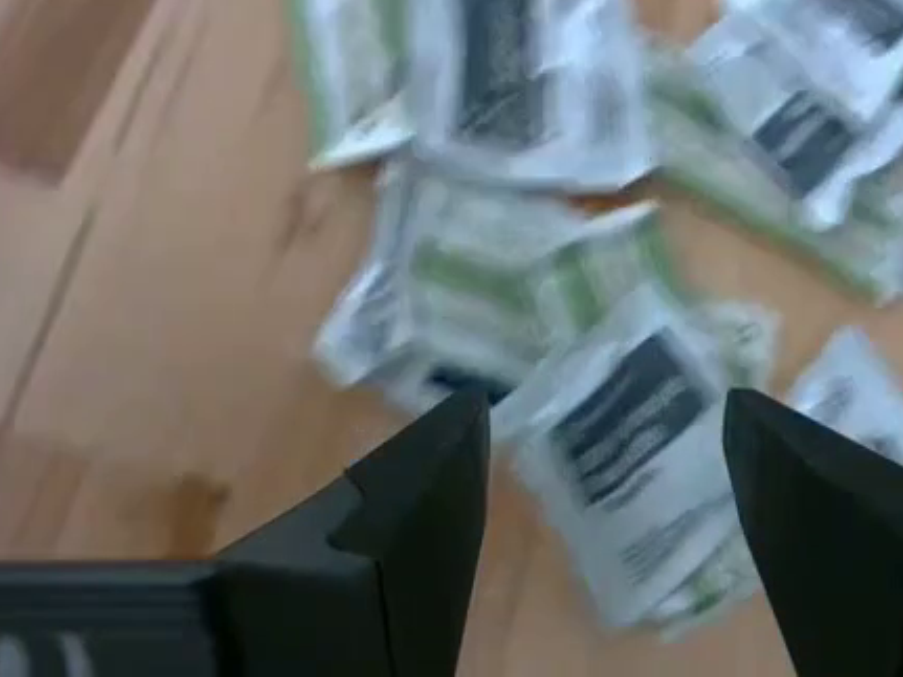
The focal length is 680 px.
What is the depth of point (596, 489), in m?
0.13
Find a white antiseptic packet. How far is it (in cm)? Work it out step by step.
Position in the image: (614, 411)
Edge pixels: (577, 343), (704, 560)
Span in pixels = √((704 − 577)² + (560 − 343)²) = 251 px
Physical span ≈ 5.3 cm
Distance = focal length × physical span / span in pixels = 680 × 5.3 / 251 = 14.4 cm
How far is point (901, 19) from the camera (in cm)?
18.7
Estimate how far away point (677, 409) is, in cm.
14.2
